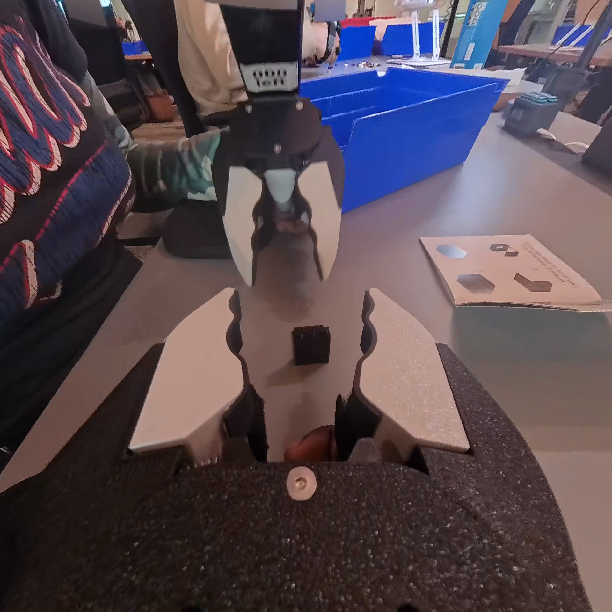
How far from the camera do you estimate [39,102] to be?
0.178m

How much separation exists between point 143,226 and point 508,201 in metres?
0.523

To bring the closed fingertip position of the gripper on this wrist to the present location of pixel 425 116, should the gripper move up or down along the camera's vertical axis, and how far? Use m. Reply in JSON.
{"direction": "up", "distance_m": 0.206}

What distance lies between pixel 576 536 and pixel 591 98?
8.975ft

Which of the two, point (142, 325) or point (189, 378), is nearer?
point (189, 378)

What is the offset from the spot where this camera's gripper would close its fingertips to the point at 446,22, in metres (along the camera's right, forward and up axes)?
(1.717, 2.985, 3.452)

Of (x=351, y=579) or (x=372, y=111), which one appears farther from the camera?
(x=372, y=111)

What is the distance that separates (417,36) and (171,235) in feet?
4.552

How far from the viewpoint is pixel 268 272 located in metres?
0.255

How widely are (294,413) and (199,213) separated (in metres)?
0.259

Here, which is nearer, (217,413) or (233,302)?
(217,413)

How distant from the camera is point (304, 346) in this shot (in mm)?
170

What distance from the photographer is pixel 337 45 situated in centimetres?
99.4

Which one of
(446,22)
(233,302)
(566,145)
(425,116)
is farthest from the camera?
(446,22)

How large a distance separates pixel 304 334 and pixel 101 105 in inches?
13.56

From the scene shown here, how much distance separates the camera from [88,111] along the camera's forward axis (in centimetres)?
22.0

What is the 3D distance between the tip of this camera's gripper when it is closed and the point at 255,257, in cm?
6.6

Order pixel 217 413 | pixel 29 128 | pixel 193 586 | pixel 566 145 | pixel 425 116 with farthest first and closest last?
pixel 566 145, pixel 425 116, pixel 29 128, pixel 217 413, pixel 193 586

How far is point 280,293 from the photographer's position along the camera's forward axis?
0.235m

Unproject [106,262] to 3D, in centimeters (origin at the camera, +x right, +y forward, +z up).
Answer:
(-18.7, 24.0, 4.1)

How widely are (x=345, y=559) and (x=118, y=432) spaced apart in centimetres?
5.7

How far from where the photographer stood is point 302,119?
0.666 feet

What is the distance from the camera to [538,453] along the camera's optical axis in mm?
144

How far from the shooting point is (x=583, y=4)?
1737 millimetres

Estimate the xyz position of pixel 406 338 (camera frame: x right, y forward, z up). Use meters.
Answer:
(0.037, 0.094, -0.012)

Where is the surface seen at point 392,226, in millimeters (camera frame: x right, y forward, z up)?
(102, 302, 93)

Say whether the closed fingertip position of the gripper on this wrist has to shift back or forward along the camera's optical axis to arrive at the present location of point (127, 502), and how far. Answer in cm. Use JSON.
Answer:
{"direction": "back", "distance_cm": 9.4}
